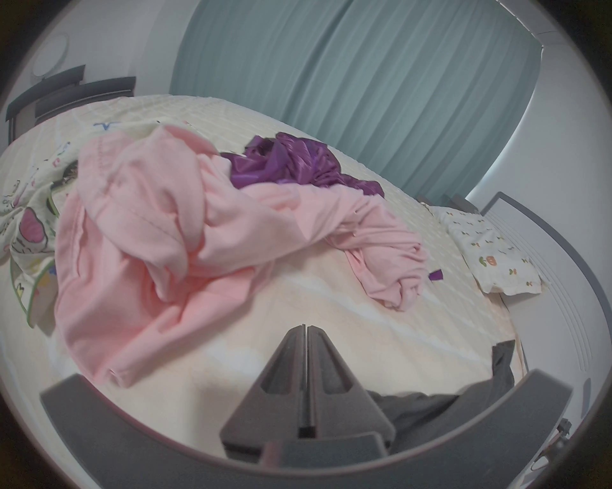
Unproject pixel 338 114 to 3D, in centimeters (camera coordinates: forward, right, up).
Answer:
(99.2, 23.4, 94.1)

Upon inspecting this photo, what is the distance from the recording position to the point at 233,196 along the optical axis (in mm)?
72

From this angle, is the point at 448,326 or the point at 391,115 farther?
the point at 391,115

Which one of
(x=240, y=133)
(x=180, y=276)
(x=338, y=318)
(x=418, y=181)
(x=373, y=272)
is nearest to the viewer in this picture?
(x=180, y=276)

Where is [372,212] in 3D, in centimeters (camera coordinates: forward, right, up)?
(18.1, 7.7, 3.7)

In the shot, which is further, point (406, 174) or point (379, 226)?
point (406, 174)

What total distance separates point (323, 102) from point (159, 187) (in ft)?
4.499

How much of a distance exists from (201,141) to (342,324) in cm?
17.9

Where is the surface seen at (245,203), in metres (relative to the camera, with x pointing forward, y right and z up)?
(0.074, -0.028, 0.019)

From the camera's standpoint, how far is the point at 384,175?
116.1cm

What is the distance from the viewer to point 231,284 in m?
0.090

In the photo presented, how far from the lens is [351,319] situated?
0.446 feet

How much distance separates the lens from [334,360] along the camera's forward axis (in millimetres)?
64

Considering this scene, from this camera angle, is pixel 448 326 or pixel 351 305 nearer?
pixel 351 305

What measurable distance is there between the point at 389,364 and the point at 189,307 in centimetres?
15.8

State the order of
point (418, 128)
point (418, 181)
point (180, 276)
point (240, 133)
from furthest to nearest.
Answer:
point (418, 181)
point (418, 128)
point (240, 133)
point (180, 276)

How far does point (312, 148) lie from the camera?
23.7 cm

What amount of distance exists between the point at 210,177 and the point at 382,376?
0.592 ft

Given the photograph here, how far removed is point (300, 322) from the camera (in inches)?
4.56

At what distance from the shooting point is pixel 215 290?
0.268ft

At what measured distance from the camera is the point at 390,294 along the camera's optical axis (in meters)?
0.158

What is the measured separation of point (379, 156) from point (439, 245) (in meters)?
0.931

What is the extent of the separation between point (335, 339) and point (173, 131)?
0.176m
